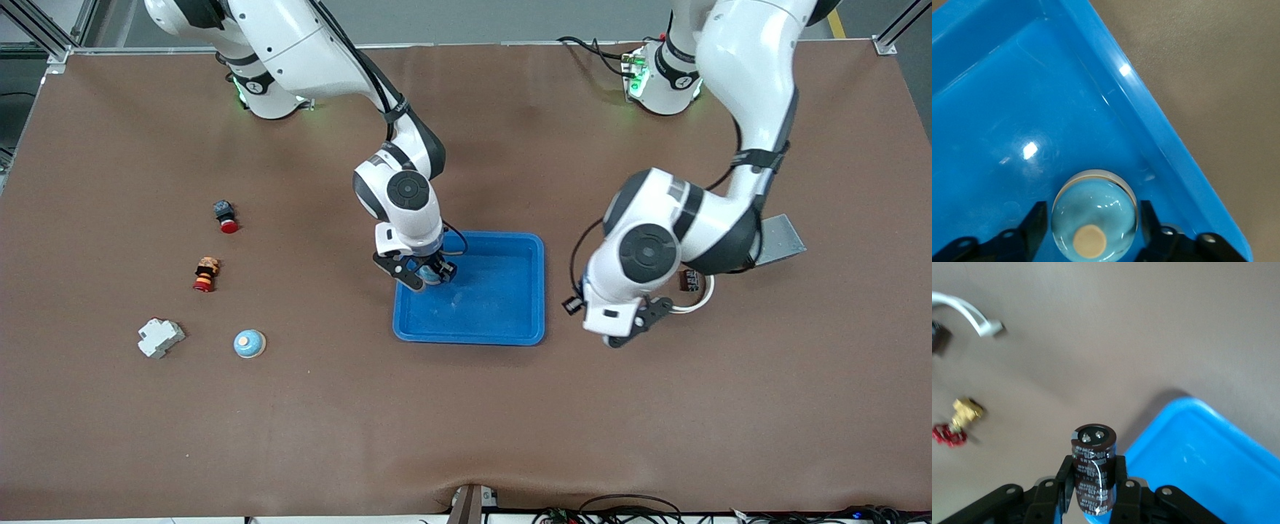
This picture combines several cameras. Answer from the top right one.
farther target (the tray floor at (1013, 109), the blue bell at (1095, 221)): the tray floor
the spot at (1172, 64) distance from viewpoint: 0.158 m
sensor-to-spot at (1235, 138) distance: 0.161 m
